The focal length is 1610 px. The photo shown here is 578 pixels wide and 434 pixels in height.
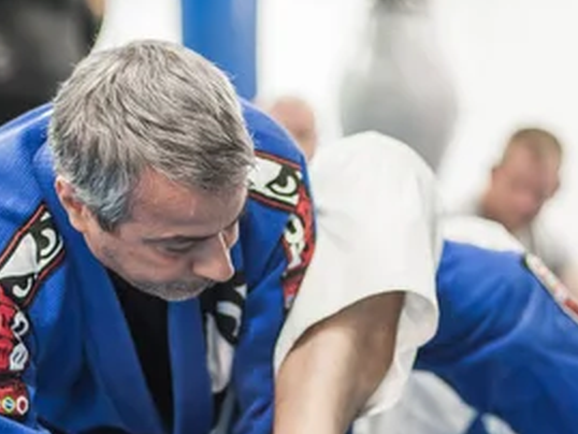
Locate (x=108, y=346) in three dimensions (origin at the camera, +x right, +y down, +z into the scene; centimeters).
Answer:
(-24, 17, 210)

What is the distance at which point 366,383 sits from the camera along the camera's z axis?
7.35ft

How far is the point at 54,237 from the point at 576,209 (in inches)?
295

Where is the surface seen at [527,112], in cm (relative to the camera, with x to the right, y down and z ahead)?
(139, -60, 940)

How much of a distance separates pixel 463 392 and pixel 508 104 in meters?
7.04

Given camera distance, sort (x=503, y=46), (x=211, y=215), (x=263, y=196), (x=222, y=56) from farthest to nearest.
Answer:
(x=503, y=46) > (x=222, y=56) > (x=263, y=196) > (x=211, y=215)

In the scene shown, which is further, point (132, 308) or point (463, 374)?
point (463, 374)

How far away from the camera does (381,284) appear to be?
7.30ft

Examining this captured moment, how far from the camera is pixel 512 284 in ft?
8.12

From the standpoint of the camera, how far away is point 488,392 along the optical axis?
251 cm

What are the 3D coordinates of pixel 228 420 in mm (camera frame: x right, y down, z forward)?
(-88, 298, 2351)

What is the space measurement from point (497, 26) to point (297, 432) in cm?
763

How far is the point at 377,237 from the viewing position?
7.44ft

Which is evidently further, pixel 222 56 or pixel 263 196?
pixel 222 56

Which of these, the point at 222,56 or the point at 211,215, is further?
the point at 222,56

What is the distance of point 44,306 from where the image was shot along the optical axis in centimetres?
200

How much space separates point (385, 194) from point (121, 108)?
622 millimetres

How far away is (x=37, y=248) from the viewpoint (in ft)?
6.52

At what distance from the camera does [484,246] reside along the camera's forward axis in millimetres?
2544

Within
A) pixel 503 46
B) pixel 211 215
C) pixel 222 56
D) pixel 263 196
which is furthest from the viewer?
pixel 503 46

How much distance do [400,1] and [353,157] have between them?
89.4 inches

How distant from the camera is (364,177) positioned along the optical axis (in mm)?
2384

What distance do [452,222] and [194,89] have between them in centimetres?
103
